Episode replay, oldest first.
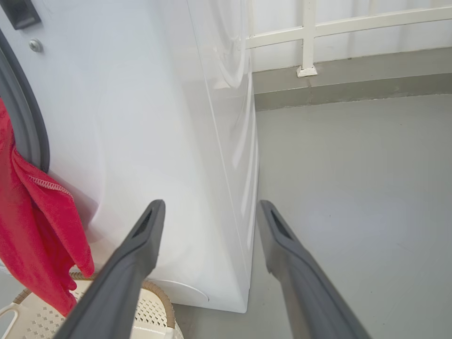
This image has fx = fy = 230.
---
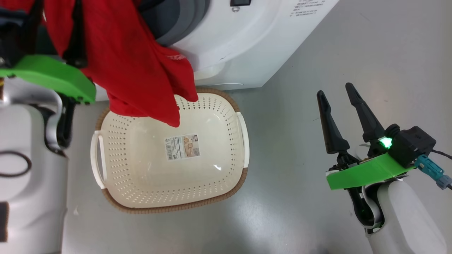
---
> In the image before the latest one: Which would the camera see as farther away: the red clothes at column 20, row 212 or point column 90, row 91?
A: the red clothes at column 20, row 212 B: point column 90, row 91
A: the red clothes at column 20, row 212
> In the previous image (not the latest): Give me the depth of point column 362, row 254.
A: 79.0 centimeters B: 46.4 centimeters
B: 46.4 centimeters
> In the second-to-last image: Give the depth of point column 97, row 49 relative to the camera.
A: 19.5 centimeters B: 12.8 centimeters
B: 12.8 centimeters
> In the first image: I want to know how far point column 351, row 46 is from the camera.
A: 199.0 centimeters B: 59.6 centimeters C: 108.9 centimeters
C: 108.9 centimeters
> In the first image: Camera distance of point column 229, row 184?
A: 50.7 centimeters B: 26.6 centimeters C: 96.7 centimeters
B: 26.6 centimeters
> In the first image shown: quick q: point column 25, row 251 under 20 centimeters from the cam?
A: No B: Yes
A: No
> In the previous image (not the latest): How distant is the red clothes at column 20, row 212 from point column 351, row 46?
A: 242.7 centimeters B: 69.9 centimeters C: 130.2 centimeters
C: 130.2 centimeters
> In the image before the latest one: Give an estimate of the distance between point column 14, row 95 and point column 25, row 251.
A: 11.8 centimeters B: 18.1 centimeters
B: 18.1 centimeters
